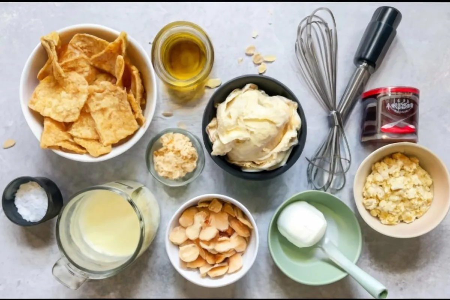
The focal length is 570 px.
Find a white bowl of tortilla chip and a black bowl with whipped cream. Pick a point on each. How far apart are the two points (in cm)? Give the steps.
White bowl of tortilla chip: at (133, 59), depth ≈ 70.9 cm
Black bowl with whipped cream: at (254, 128), depth ≈ 66.5 cm
Gap in the image plane ≈ 17.1 cm
Depth gap = 70.9 - 66.5 = 4.4 cm
Total distance = sqrt(gap in the image plane^2 + depth gap^2) = sqrt(17.1^2 + 4.4^2) = 17.7 cm
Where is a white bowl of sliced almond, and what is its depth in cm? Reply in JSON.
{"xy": [212, 240], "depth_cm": 70.4}
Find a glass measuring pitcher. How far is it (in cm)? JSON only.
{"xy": [104, 230], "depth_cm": 71.1}
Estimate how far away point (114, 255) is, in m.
0.711
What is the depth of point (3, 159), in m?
0.764
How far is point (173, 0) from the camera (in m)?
0.758
